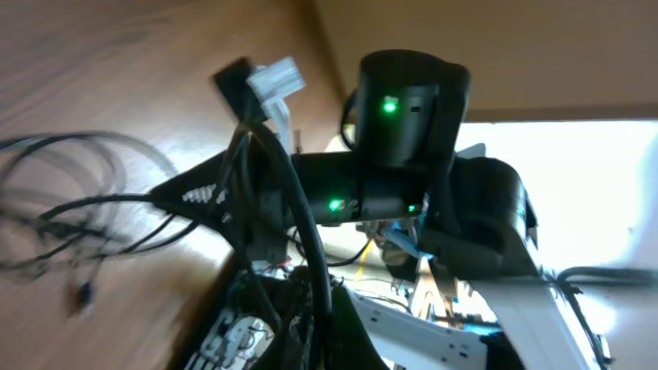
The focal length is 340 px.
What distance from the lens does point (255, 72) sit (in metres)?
0.208

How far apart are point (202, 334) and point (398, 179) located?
1.218 feet

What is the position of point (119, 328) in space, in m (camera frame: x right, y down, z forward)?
(-0.235, 0.160, 0.369)

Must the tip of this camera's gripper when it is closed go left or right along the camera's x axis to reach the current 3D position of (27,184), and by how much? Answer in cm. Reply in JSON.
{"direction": "left", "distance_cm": 27.1}

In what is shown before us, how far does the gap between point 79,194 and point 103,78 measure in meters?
0.124

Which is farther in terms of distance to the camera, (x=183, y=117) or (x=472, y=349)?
(x=183, y=117)

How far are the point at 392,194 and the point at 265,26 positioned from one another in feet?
1.508

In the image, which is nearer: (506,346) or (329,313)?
(329,313)

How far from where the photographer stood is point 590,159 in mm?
2562

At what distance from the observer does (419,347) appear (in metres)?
0.372

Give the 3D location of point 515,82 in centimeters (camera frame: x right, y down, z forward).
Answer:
(37.0, -20.5, 66.0)

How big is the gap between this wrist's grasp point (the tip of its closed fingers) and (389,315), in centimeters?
33.7

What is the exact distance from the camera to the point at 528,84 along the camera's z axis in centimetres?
65.4

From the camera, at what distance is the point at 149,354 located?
1.318 feet

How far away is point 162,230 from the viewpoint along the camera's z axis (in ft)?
1.357

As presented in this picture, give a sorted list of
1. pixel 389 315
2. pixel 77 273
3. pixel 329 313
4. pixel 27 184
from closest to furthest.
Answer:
pixel 329 313 → pixel 27 184 → pixel 77 273 → pixel 389 315

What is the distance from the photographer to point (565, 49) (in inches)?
23.15

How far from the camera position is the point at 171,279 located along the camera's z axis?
426 mm

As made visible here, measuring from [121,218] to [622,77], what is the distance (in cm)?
81.3

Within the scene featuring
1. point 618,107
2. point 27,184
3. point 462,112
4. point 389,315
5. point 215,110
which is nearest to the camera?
point 462,112

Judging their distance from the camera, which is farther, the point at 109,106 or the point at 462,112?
the point at 109,106

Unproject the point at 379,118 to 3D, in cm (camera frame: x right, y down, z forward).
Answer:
(3.1, -4.1, 20.7)

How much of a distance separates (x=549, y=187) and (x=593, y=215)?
0.465 meters

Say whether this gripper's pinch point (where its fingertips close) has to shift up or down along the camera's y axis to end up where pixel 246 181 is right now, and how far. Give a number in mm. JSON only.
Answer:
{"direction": "up", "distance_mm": 36}

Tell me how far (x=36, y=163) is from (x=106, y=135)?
0.068 meters

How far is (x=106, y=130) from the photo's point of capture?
35.3 cm

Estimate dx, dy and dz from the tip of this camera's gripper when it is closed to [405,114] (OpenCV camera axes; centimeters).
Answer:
(4.6, -7.6, 10.4)
